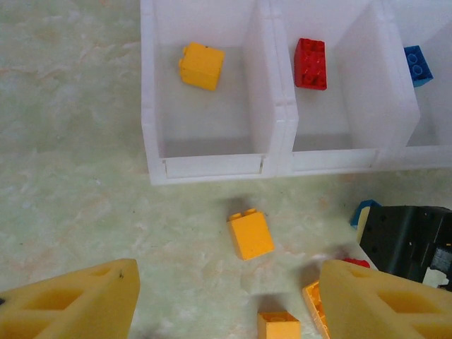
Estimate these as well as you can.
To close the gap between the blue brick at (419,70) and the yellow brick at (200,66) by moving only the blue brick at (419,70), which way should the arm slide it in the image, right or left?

Left

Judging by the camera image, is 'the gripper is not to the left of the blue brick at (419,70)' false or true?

False

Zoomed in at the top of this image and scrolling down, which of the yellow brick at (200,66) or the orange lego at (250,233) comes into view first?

The yellow brick

